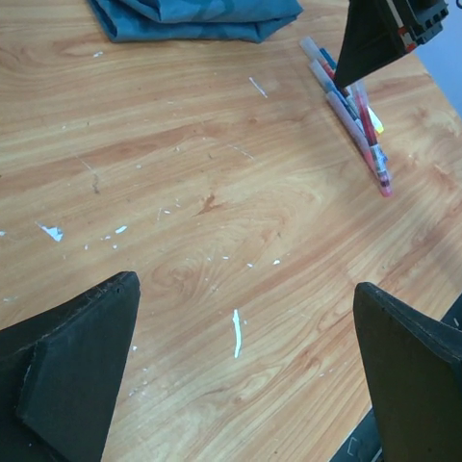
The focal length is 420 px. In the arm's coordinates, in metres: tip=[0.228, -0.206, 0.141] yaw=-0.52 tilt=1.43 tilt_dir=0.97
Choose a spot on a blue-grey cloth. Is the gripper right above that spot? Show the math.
Blue-grey cloth: pixel (136, 19)
Spot straight below the gripper: (141, 363)
Offset right in the image ~ -0.054 m
Offset up in the image ~ 0.261 m
Image right, in the arm's axes = (cos(yaw), sin(yaw)) = (cos(-0.52), sin(-0.52)) = (0.868, -0.497)
Image up, in the arm's axes = (-sin(yaw), cos(yaw)) = (0.497, 0.868)
Move = offset right * image right + offset up * image up = -0.054 * (0.868, -0.497) + 0.261 * (0.497, 0.868) = (0.083, 0.253) m
New position = tip + move = (0.228, -0.206) + (0.083, 0.253) = (0.311, 0.047) m
Length of the move = sqrt(0.083**2 + 0.253**2) = 0.266 m
Lined up (within 0.02 m)? 0.266 >= 0.02, so no
